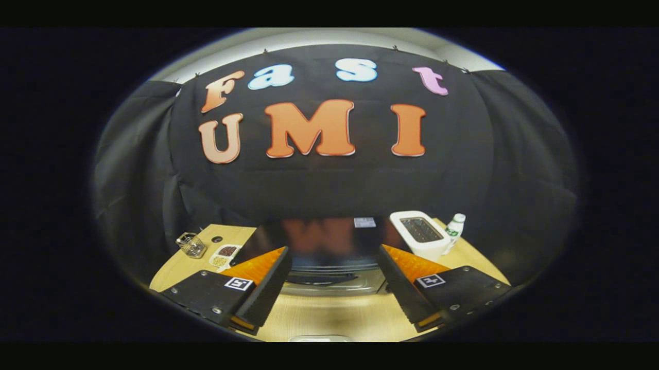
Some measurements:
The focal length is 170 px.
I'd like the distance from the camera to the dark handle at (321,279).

~0.286 m

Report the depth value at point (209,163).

~0.700 m

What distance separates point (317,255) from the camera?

~0.342 m

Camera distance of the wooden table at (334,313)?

~0.303 m

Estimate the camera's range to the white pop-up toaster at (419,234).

~0.483 m

